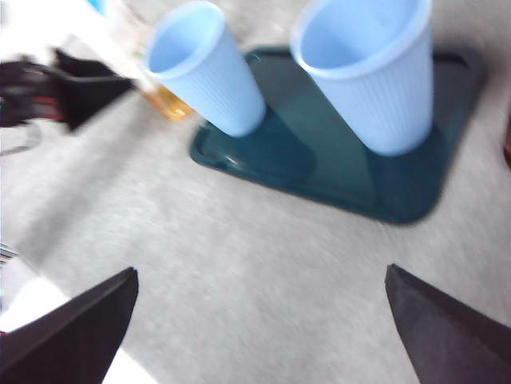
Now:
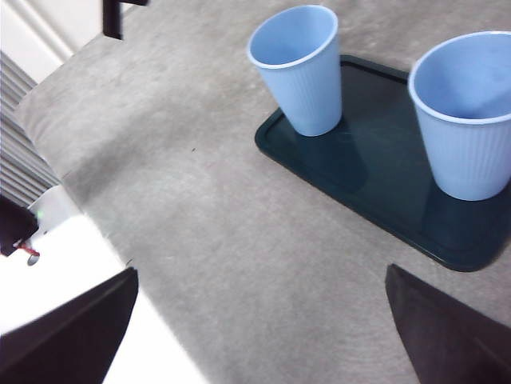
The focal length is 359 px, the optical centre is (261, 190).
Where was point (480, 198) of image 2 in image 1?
[411, 148]
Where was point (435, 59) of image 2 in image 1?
[319, 23]
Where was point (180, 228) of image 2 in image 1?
[137, 265]
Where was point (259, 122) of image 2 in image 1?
[191, 136]
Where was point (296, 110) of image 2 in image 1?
[215, 111]
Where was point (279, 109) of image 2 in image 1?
[203, 118]
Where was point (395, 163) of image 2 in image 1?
[325, 137]
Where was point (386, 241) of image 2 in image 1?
[333, 217]
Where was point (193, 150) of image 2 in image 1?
[134, 182]
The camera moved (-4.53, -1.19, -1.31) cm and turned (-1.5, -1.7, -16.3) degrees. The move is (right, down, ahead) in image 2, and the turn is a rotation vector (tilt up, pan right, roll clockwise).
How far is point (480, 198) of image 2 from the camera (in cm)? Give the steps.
In image 1: (411, 148)
Lens distortion: small
Corrected for the turn = (411, 148) rotated by (1.5, 1.7, 16.3) degrees = (431, 184)
Shift in x = 431 - 480 = -49 px
Pixels from centre = 431 - 261 = 170 px
Depth = (focal length * move right - pixels from centre * move ahead) / shift = (359 * (-4.53) - 170 * (-1.31)) / (-49) = (-1626.27 - (-222.7)) / (-49) = -1403.57 / (-49) = 28.6 cm
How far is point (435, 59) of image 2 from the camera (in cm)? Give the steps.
In image 1: (319, 23)
Lens distortion: small
Corrected for the turn = (319, 23) rotated by (1.5, 1.7, 16.3) degrees = (377, 35)
Shift in x = 377 - 435 = -58 px
Pixels from centre = 377 - 261 = 116 px
Depth = (focal length * move right - pixels from centre * move ahead) / shift = (359 * (-4.53) - 116 * (-1.31)) / (-58) = (-1626.27 - (-151.96)) / (-58) = -1474.31 / (-58) = 25.4 cm
